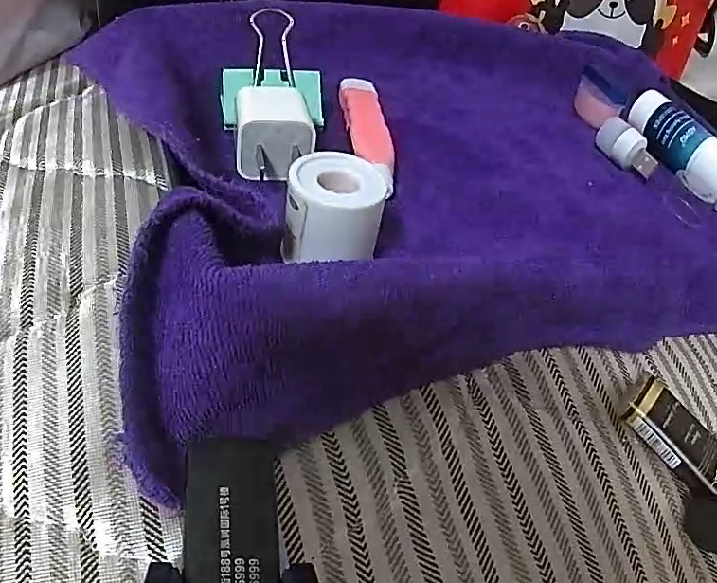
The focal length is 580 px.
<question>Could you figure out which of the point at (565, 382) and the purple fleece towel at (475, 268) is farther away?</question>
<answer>The point at (565, 382)</answer>
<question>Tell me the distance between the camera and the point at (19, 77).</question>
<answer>26.4 cm</answer>
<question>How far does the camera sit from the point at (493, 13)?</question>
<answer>34.4 cm</answer>
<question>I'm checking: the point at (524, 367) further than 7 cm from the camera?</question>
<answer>Yes</answer>
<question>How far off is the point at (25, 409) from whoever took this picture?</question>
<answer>13.2 cm</answer>
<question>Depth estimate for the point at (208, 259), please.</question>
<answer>12.6 cm</answer>
